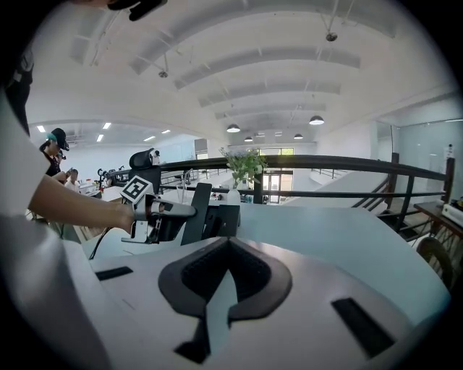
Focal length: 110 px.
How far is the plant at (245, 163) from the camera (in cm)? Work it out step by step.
Actual span ≈ 14.9 cm
Edges: (230, 167), (264, 160)
Span in pixels = √((264 − 230)² + (167 − 160)²) = 35 px
Distance from the camera = focal length × actual span ÷ span in pixels = 110 × 14.9 ÷ 35 = 46.8 cm
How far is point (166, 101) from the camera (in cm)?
297.1
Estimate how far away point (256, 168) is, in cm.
46.3
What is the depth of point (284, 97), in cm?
348.3
